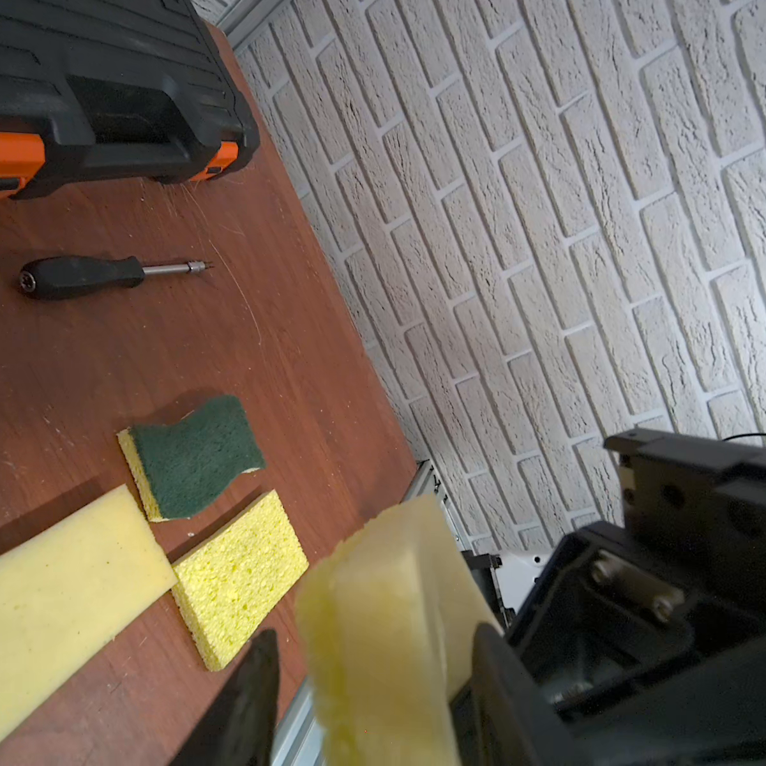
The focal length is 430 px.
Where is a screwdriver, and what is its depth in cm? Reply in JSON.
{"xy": [55, 277], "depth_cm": 28.1}
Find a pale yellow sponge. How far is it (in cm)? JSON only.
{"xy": [239, 572], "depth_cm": 33.3}
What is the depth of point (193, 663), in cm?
29.4
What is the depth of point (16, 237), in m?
0.287
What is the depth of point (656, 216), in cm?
56.1
